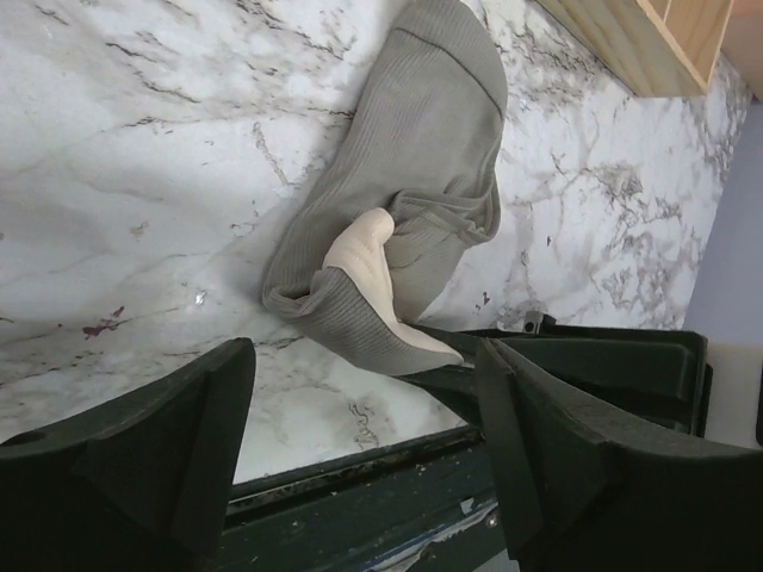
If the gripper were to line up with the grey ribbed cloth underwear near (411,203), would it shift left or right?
right
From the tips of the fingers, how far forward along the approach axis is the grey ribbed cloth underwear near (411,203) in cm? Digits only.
8.6
